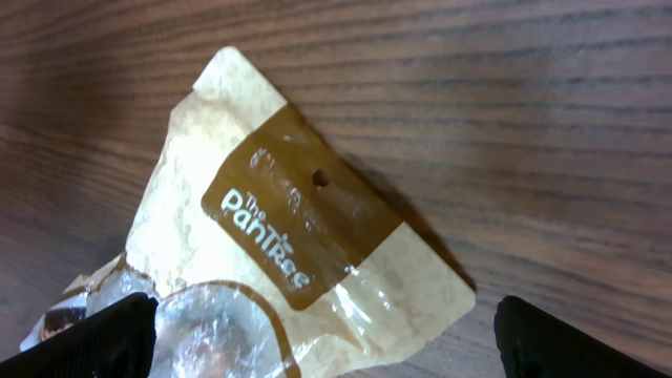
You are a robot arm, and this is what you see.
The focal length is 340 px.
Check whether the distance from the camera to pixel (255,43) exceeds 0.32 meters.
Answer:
Nope
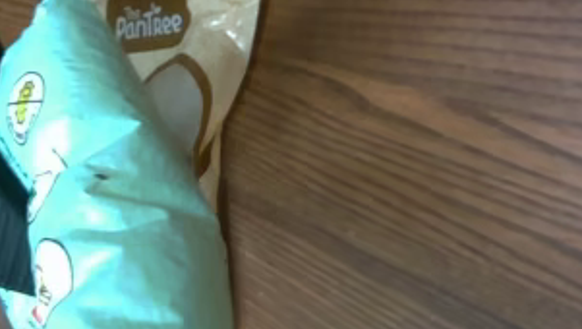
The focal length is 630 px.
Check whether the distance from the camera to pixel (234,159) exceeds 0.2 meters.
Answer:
Yep
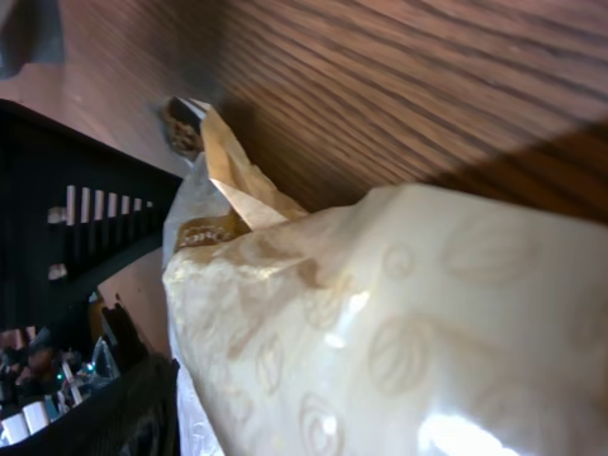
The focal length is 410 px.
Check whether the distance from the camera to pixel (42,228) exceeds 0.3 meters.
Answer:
Nope
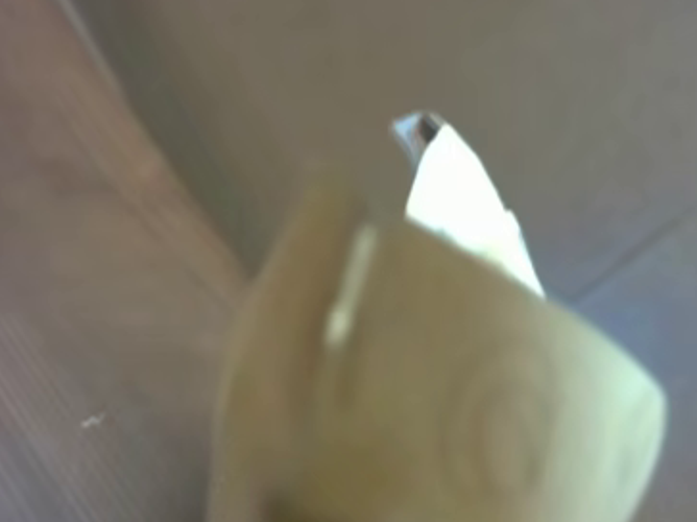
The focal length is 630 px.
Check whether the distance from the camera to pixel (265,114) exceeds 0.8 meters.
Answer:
Nope
